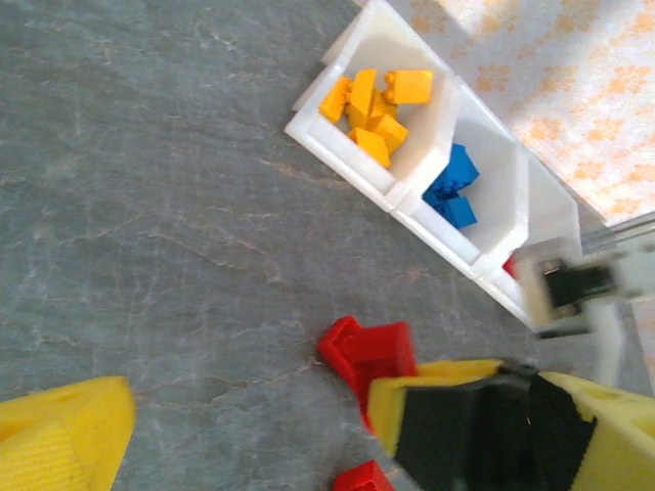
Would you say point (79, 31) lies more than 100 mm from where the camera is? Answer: Yes
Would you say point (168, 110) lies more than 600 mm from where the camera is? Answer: No
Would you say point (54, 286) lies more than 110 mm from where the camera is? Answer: Yes
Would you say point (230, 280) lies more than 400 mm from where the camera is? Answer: No
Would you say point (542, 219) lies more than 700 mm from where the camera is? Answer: No
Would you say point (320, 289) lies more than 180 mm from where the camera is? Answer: Yes
